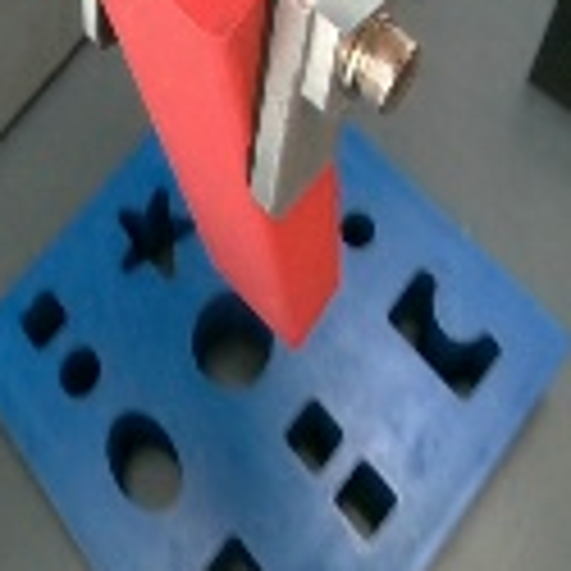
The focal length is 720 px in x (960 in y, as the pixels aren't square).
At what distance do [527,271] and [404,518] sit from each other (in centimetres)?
15.7

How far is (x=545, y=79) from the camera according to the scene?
1.598ft

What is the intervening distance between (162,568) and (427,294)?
0.181 metres

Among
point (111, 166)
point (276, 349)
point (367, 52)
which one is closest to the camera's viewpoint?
point (367, 52)

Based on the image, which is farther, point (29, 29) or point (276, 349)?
point (29, 29)

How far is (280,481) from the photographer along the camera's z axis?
358 mm

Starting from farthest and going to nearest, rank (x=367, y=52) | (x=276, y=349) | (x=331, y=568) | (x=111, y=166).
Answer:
(x=111, y=166) > (x=276, y=349) > (x=331, y=568) > (x=367, y=52)

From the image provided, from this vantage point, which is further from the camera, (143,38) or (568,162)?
(568,162)

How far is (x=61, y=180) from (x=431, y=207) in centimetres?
23.7

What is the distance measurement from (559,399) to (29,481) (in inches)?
11.79

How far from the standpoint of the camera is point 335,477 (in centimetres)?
36.0

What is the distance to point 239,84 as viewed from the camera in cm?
11.9

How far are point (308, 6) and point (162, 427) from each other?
0.923 ft

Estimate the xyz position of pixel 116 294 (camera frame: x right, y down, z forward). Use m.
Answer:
(-0.093, 0.004, 0.388)

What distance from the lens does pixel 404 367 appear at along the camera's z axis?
0.379 meters

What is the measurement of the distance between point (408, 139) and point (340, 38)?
38.3cm

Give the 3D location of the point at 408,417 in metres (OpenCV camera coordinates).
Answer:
(0.058, 0.048, 0.370)

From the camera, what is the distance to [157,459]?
410mm

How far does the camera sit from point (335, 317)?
38.6cm

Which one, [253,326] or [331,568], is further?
[253,326]

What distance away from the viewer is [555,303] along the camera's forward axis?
0.447 meters

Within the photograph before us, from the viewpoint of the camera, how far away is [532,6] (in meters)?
0.518

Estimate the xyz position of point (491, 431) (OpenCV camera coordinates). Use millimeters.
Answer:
(96, 52, 370)
